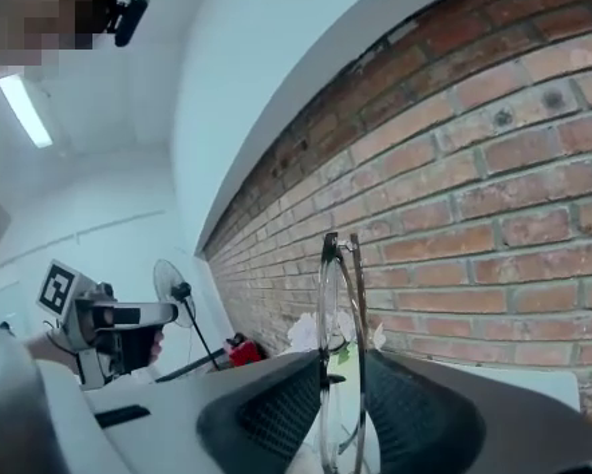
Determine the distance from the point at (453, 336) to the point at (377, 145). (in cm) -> About 42.9 cm
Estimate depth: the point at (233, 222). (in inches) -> About 49.2 in
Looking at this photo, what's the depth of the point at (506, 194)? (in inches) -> About 7.6 in
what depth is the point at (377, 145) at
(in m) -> About 0.373 m
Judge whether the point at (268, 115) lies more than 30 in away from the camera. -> No
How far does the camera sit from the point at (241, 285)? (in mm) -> About 1477 mm
